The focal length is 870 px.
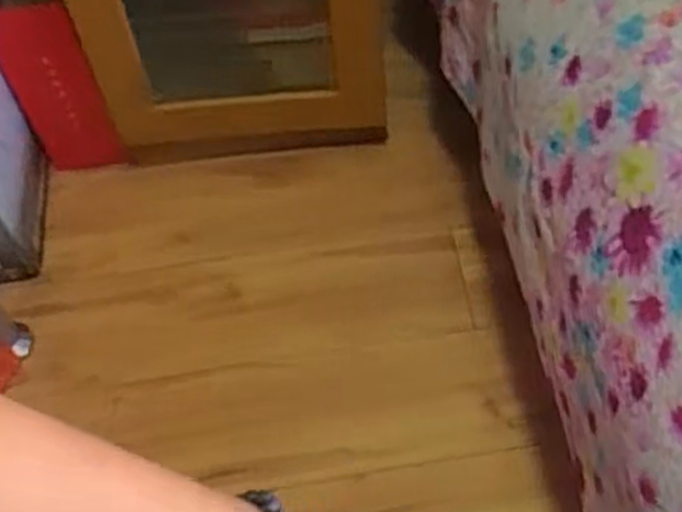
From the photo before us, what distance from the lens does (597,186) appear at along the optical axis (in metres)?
0.647

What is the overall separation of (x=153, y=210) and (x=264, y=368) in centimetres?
31.0

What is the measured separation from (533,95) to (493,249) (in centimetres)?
37.3

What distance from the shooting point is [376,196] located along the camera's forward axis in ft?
3.804

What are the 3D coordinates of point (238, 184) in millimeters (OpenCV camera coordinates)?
(-132, -93, 1208)

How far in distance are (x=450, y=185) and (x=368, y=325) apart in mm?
264

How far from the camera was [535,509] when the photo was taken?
865mm

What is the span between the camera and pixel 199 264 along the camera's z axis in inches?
45.43

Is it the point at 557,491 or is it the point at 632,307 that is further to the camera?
the point at 557,491

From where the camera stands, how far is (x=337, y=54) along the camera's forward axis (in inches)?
41.66

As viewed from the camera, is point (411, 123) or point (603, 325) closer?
point (603, 325)

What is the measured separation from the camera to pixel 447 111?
4.149 feet

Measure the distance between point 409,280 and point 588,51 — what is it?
45.4 centimetres

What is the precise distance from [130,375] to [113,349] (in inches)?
2.18

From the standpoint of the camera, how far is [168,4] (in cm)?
108.5

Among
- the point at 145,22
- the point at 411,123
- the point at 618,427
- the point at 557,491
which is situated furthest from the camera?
the point at 411,123

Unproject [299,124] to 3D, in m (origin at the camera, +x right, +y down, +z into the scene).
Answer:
(-0.050, -0.166, 1.159)

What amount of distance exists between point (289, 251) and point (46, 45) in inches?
15.31

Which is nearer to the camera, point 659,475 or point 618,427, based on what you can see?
point 659,475

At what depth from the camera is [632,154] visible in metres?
0.617

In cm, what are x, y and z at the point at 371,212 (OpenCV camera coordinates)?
(4.2, -5.5, 114.8)

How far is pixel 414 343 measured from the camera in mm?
1015

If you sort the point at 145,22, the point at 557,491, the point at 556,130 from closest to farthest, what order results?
the point at 556,130
the point at 557,491
the point at 145,22
